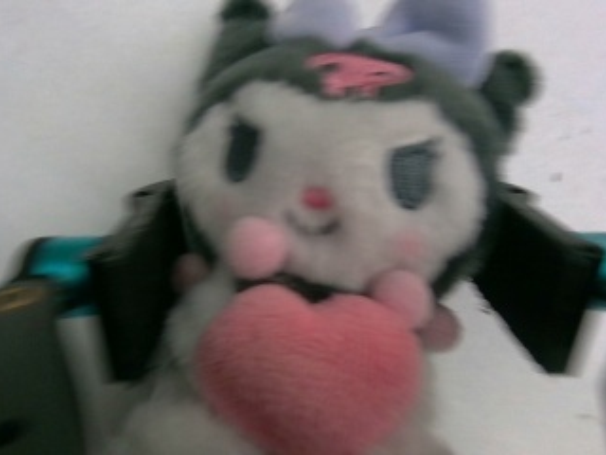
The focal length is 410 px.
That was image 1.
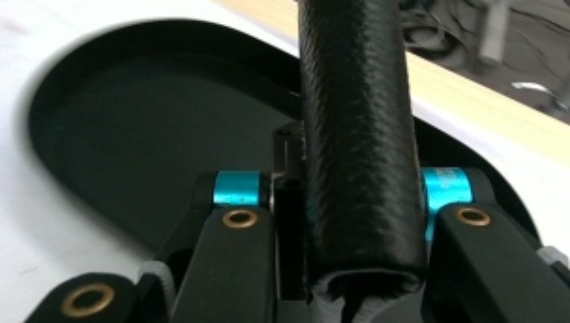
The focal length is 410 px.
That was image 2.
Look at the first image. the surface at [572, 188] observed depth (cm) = 14.2
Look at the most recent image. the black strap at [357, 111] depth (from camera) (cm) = 8.1
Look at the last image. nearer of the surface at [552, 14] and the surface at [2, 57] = surface at [2, 57]
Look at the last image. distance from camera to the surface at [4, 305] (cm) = 18.8
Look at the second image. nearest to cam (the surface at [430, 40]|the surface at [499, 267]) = surface at [499, 267]
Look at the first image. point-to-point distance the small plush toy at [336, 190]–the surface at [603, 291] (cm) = 5.2
